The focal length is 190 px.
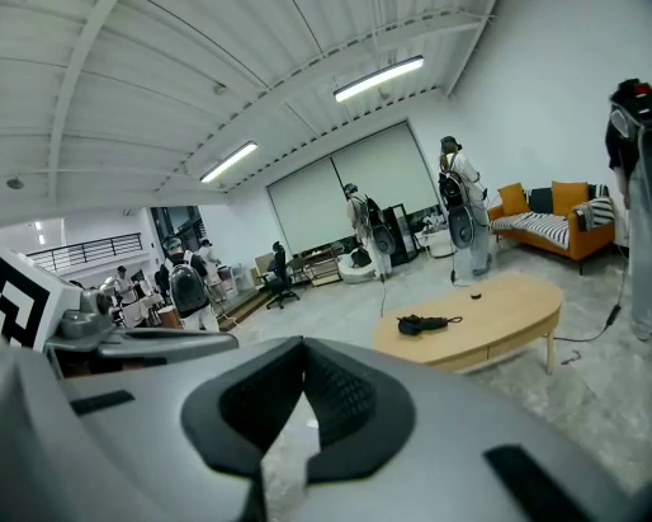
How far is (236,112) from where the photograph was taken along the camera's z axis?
1.863 metres

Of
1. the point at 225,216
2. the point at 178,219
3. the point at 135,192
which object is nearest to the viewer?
the point at 135,192

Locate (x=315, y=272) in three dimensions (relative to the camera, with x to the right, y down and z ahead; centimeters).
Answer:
(-23.2, 24.9, 412.2)

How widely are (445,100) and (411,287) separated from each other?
361.3cm

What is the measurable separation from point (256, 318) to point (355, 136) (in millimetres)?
3944

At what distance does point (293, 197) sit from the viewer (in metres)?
4.181

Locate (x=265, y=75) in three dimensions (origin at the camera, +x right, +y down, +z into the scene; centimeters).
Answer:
(-60.6, -200.3, 147.1)

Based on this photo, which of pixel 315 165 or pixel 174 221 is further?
pixel 174 221

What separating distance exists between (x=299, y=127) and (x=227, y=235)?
3338 millimetres

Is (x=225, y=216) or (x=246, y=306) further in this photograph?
(x=225, y=216)

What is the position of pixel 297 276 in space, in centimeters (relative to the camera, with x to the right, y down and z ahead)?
(-64.1, 34.9, 427.7)

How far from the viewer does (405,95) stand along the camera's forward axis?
9.193 ft

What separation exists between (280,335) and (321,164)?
135.98 inches

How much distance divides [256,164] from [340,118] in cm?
193.8

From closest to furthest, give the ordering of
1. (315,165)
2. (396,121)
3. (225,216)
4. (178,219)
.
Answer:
(396,121) → (315,165) → (225,216) → (178,219)

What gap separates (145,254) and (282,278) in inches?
285.90

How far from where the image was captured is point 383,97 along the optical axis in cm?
212.5

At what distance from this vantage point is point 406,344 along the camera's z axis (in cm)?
84.2

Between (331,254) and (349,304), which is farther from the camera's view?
(331,254)

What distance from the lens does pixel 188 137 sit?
186.3 cm

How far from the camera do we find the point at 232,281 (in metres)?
4.239

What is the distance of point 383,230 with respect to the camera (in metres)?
2.876

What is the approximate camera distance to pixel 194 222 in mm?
5333
